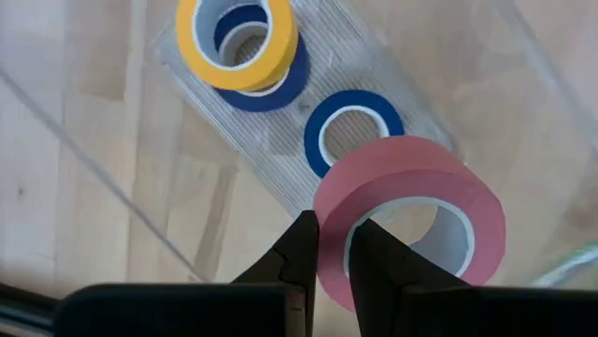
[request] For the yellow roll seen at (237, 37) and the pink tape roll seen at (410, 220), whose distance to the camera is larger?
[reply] The pink tape roll.
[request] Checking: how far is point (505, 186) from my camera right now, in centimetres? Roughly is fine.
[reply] 22 cm.
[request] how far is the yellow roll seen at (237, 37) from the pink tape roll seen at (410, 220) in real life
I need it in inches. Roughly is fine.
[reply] 7 in.
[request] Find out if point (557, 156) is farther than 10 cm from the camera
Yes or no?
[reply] Yes.
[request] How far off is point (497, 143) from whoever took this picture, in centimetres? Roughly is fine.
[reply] 21 cm.
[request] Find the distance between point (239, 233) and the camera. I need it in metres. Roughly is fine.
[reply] 0.24 m.
